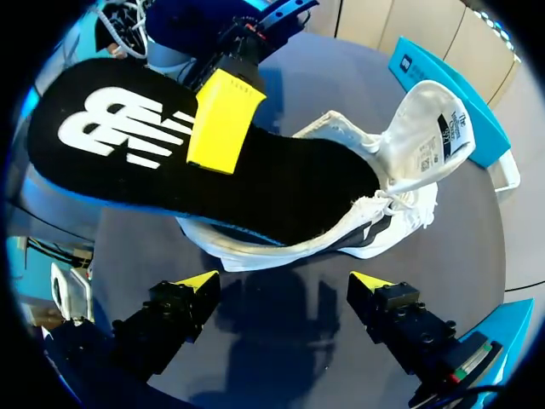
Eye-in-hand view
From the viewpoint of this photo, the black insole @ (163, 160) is 5.3 cm away.
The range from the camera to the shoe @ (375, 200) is 9.8 cm.
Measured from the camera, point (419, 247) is 19.5 cm away.
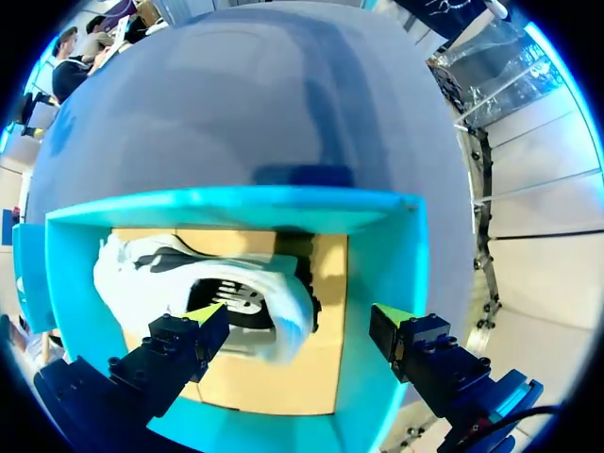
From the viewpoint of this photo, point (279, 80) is 24.3 cm away.
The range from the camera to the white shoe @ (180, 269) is 13.2 cm.
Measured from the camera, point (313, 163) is 23.6 cm away.
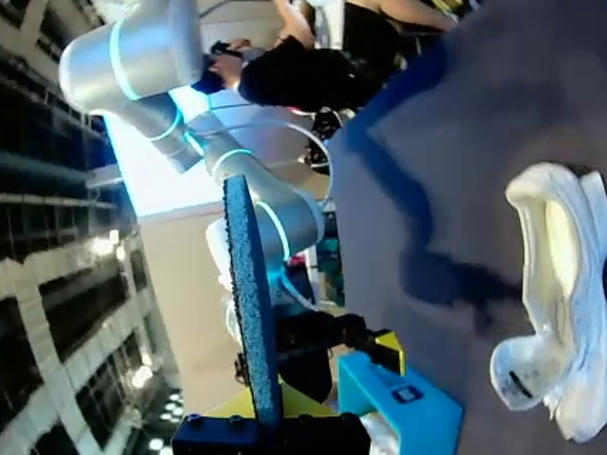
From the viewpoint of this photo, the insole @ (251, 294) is 7.4 cm away.
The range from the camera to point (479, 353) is 40.2 cm.
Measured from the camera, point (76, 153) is 463.8 cm away.
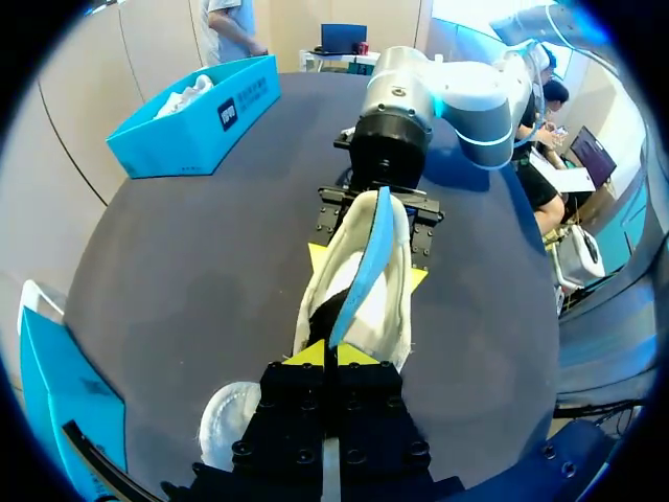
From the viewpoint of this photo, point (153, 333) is 20.6 cm away.
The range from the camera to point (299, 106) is 46.3 cm.
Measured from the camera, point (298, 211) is 29.5 cm away.
